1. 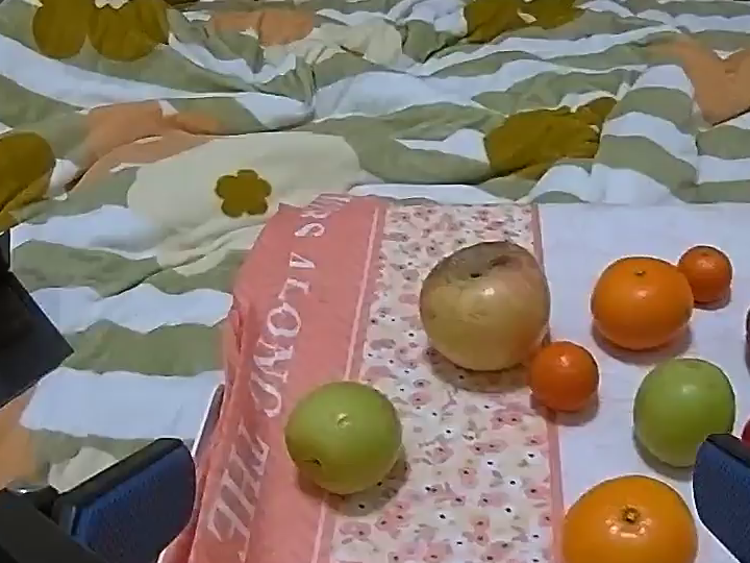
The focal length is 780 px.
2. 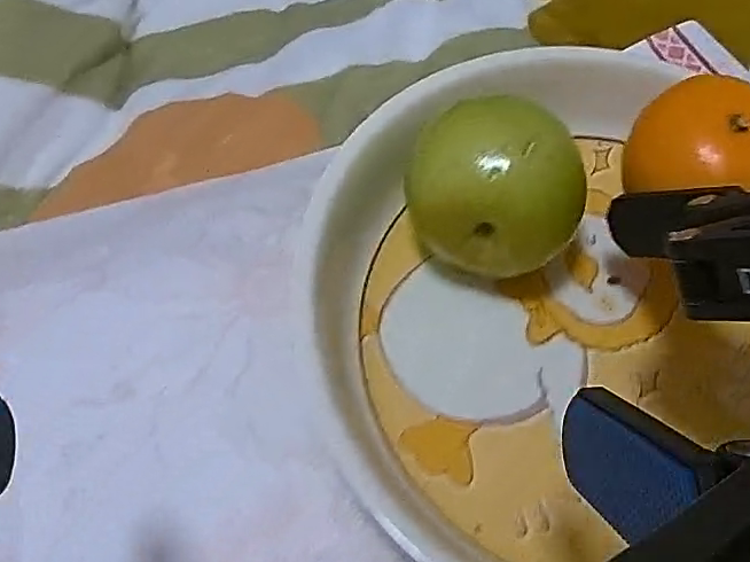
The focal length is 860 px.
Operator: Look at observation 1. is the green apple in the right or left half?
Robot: right
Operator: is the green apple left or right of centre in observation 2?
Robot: right
